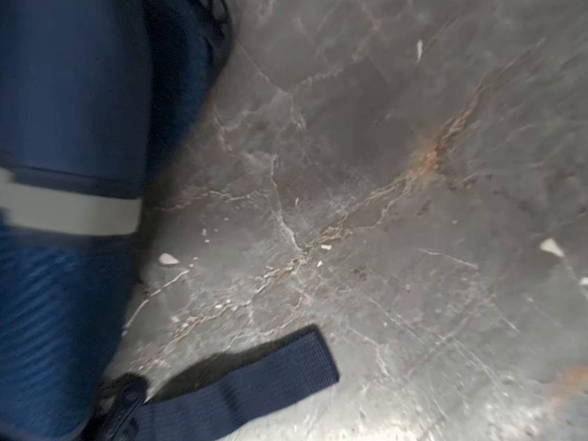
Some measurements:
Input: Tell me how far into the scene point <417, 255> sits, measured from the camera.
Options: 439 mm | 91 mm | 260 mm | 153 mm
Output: 153 mm
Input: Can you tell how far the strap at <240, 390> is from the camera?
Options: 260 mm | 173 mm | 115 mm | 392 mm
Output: 173 mm
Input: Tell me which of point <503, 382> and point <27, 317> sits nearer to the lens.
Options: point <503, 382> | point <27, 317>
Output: point <27, 317>
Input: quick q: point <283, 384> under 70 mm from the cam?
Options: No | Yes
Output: No
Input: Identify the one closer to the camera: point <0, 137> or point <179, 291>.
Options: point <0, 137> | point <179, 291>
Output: point <0, 137>
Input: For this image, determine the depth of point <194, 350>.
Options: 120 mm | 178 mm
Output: 178 mm
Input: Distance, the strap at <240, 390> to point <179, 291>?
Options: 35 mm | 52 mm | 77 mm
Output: 52 mm
